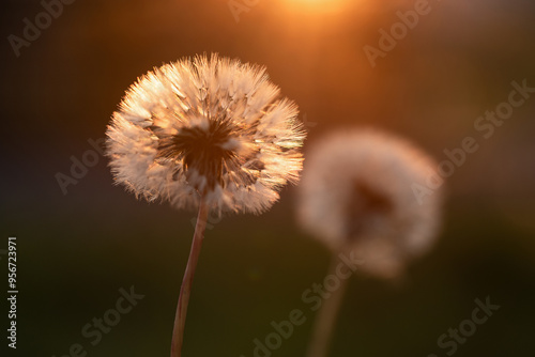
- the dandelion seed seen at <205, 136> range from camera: 7 in
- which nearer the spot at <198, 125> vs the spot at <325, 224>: the spot at <198, 125>
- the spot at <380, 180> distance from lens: 8 in
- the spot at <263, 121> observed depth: 7 in
